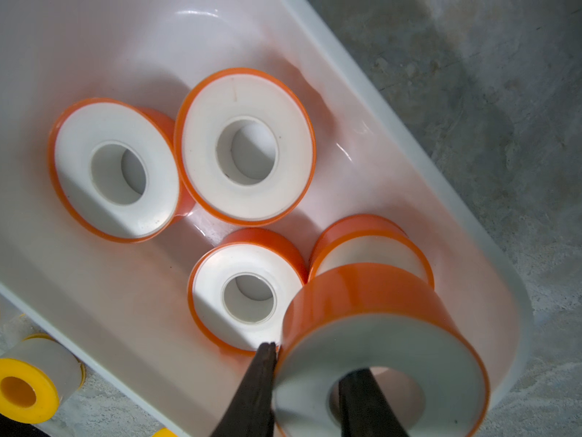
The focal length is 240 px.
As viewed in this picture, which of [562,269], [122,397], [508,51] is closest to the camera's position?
[508,51]

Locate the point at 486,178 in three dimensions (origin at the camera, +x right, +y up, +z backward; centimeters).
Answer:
(11.7, 2.2, -14.1)

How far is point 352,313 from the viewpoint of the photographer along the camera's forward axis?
0.07m

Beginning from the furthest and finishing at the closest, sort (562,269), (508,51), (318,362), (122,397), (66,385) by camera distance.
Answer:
(122,397)
(66,385)
(562,269)
(508,51)
(318,362)

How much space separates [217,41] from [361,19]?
0.252 ft

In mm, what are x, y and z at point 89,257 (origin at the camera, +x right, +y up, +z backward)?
(-112, -20, -142)

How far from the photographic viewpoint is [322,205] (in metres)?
0.15

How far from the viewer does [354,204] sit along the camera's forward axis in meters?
0.15

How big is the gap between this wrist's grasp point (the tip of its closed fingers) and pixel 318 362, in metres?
0.03

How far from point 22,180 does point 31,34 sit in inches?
2.51

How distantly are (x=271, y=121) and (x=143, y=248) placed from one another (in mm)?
117

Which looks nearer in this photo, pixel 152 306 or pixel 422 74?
pixel 422 74

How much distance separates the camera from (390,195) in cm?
14.2

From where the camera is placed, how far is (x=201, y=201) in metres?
0.14

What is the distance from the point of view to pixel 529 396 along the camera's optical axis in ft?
0.58

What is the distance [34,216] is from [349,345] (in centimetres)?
16.4

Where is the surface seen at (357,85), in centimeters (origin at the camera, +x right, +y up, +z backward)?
(2.1, 3.9, -7.6)

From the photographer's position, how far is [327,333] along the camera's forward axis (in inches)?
2.73

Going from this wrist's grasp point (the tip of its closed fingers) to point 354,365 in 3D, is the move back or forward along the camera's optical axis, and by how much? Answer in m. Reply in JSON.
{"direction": "back", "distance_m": 0.024}

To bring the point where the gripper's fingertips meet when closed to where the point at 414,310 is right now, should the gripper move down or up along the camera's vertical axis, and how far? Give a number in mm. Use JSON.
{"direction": "up", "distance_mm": 26}

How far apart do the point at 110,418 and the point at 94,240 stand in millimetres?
180

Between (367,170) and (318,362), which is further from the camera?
(367,170)

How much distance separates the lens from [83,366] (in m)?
0.21

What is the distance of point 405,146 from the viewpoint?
0.262 ft

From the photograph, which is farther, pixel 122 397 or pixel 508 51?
pixel 122 397

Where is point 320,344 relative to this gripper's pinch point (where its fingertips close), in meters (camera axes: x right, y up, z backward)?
(0.003, 0.016, 0.025)

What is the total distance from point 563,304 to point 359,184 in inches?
6.30
